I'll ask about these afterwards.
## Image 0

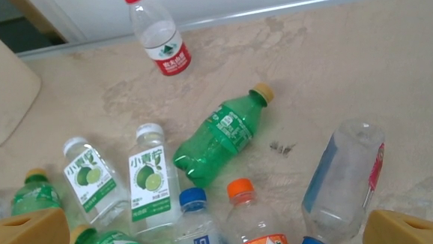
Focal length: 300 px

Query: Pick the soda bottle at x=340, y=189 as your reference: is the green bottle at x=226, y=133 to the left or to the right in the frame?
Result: left
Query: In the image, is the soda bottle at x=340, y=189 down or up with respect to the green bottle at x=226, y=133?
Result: down
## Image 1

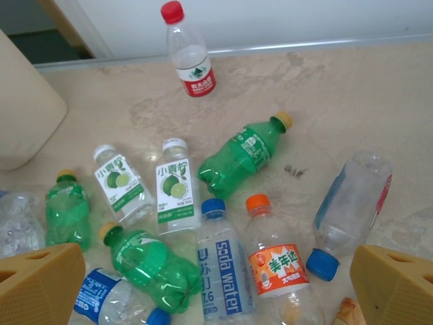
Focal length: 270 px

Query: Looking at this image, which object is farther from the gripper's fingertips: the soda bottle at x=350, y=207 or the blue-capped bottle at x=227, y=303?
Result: soda bottle
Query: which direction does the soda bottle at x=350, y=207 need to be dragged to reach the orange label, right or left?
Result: left
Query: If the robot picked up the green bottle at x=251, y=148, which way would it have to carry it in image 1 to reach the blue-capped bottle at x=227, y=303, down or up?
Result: down
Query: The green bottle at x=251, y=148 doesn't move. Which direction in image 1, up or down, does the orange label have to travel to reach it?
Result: up
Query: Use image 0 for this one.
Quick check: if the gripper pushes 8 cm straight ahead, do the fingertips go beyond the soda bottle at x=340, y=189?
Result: no
